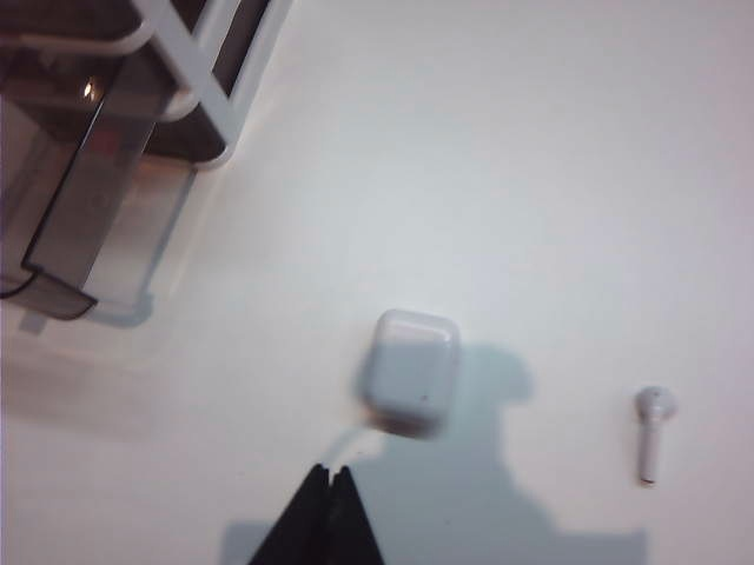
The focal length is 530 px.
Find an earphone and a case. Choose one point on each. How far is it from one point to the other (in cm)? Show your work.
Earphone: at (650, 434), depth ≈ 25.7 cm
Case: at (410, 367), depth ≈ 26.1 cm
Difference in the image plane ≈ 11.8 cm
Depth difference = 26.1 - 25.7 = 0.4 cm
Straight-line distance = sqrt(difference in the image plane^2 + depth difference^2) = sqrt(11.8^2 + 0.4^2) = 11.8 cm
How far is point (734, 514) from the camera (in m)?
0.24
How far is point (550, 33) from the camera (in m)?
0.36
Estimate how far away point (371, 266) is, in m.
0.31
